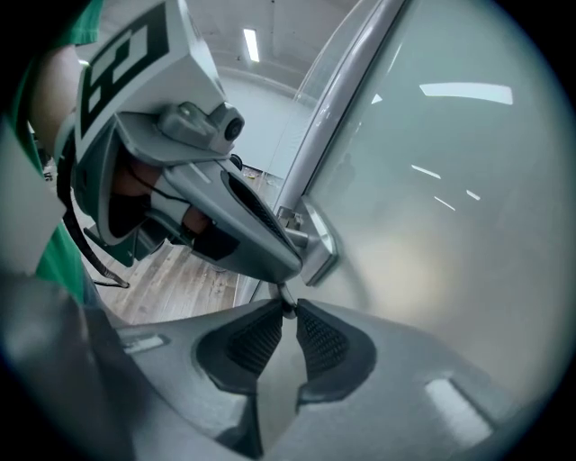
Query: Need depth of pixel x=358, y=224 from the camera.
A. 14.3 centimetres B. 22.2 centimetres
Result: A
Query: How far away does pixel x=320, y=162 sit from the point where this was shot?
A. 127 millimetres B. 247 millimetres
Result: B
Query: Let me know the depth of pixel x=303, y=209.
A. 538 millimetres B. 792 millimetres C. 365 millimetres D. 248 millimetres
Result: D
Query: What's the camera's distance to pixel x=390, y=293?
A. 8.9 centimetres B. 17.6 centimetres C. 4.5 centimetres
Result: A
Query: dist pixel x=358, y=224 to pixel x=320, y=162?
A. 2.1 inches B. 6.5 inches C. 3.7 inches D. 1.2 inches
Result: B
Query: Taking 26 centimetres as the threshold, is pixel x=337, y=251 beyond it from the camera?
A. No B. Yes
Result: A
